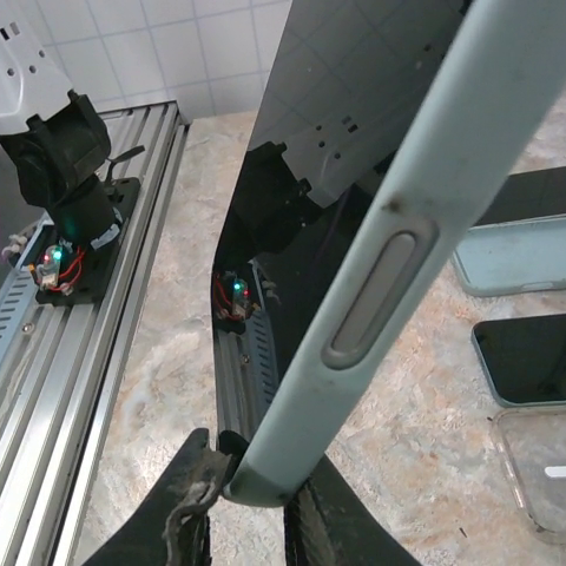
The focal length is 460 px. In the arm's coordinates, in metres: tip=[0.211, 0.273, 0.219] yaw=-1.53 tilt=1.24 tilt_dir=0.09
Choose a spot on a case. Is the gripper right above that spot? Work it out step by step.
Case: pixel (555, 448)
Where the gripper would land: (249, 452)
Gap right in the picture ≈ 0.159 m
Gap up in the picture ≈ 0.084 m
Picture right, in the arm's axes = (cos(yaw), sin(yaw)) = (cos(-1.53), sin(-1.53)) = (0.041, -0.999)
Picture up, in the arm's axes = (-sin(yaw), cos(yaw)) = (0.999, 0.041)
Move = gap right × picture right + gap up × picture up = 0.159 × (0.041, -0.999) + 0.084 × (0.999, 0.041) = (0.090, -0.155) m
New position = tip + move = (0.211, 0.273) + (0.090, -0.155) = (0.301, 0.118) m
Length of the move = √(0.090² + (-0.155)²) = 0.179 m
Lined up (within 0.02 m)? 0.179 ≥ 0.02, so no
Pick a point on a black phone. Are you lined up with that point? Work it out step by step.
Black phone: pixel (553, 359)
Where the gripper would land: (249, 452)
Gap right in the picture ≈ 0.180 m
Gap up in the picture ≈ 0.142 m
Picture right, in the arm's axes = (cos(yaw), sin(yaw)) = (cos(-1.53), sin(-1.53)) = (0.041, -0.999)
Picture up, in the arm's axes = (-sin(yaw), cos(yaw)) = (0.999, 0.041)
Move = gap right × picture right + gap up × picture up = 0.180 × (0.041, -0.999) + 0.142 × (0.999, 0.041) = (0.149, -0.174) m
New position = tip + move = (0.211, 0.273) + (0.149, -0.174) = (0.360, 0.099) m
Length of the move = √(0.149² + (-0.174)²) = 0.229 m
Lined up (within 0.02 m)? 0.229 ≥ 0.02, so no
